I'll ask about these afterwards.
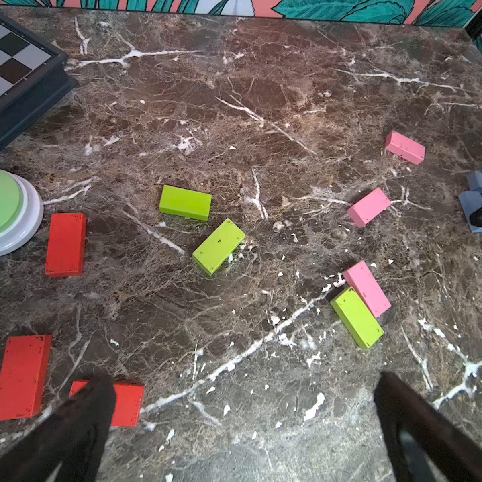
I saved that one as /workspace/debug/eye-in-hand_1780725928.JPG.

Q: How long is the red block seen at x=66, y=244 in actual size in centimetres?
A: 6.3
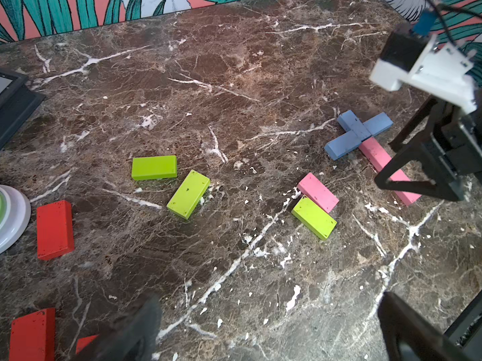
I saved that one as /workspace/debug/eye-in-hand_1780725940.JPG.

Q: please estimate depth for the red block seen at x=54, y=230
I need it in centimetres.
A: 26.9
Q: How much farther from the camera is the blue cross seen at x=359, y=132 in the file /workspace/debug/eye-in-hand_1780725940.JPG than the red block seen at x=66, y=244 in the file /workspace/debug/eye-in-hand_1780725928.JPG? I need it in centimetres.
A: 13.2
